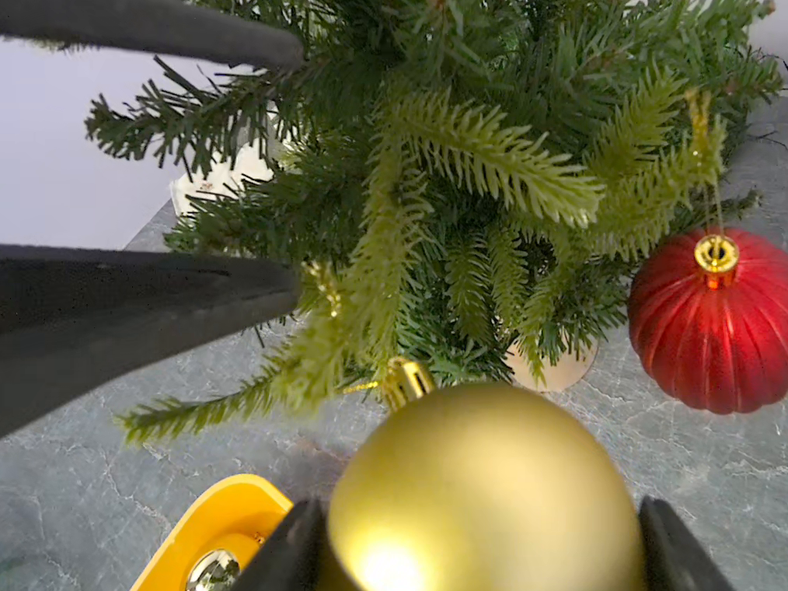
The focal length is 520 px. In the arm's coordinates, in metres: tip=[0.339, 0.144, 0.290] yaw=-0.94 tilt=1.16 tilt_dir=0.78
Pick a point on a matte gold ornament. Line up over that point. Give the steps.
Matte gold ornament: pixel (479, 561)
Where the gripper would land: (475, 537)
Gap right in the picture ≈ 0.008 m
Gap up in the picture ≈ -0.007 m
Picture right, in the arm's axes = (cos(yaw), sin(yaw)) = (cos(-0.94), sin(-0.94)) = (0.590, -0.808)
Picture up, in the arm's axes = (-sin(yaw), cos(yaw)) = (0.808, 0.590)
Move = gap right · picture right + gap up · picture up = 0.008 · (0.590, -0.808) + (-0.007) · (0.808, 0.590) = (-0.001, -0.011) m
Target = tip + move = (0.339, 0.144) + (-0.001, -0.011) = (0.338, 0.133) m
Distance to move = √((-0.001)² + (-0.011)²) = 0.011 m
Lined up before moving (within 0.02 m)? 0.011 < 0.02, so yes
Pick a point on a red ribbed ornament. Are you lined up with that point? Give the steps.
Red ribbed ornament: pixel (723, 323)
Where the gripper would land: (475, 537)
Gap right in the picture ≈ 0.060 m
Gap up in the picture ≈ 0.057 m
Picture right, in the arm's axes = (cos(yaw), sin(yaw)) = (cos(-0.94), sin(-0.94)) = (0.590, -0.808)
Picture up, in the arm's axes = (-sin(yaw), cos(yaw)) = (0.808, 0.590)
Move = gap right · picture right + gap up · picture up = 0.060 · (0.590, -0.808) + 0.057 · (0.808, 0.590) = (0.081, -0.015) m
Target = tip + move = (0.339, 0.144) + (0.081, -0.015) = (0.420, 0.129) m
Distance to move = √(0.081² + (-0.015)²) = 0.082 m
Lined up (within 0.02 m)? 0.082 ≥ 0.02, so no
